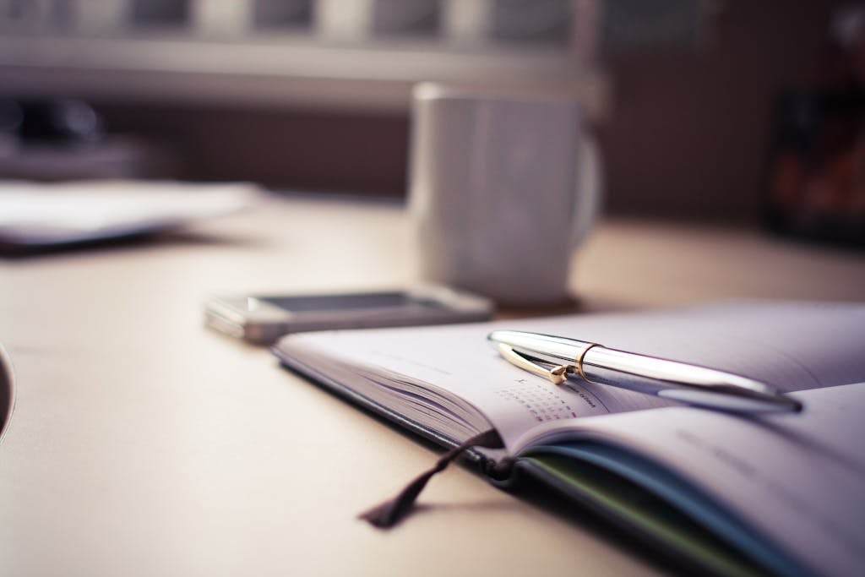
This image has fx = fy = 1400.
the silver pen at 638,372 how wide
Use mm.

12 millimeters

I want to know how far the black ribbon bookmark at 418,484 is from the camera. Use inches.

17.1 inches

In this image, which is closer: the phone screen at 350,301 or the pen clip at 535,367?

the pen clip

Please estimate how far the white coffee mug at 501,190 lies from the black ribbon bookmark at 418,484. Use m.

0.288 meters

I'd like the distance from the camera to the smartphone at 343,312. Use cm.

61.8 centimeters

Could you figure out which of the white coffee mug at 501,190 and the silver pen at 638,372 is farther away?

the white coffee mug

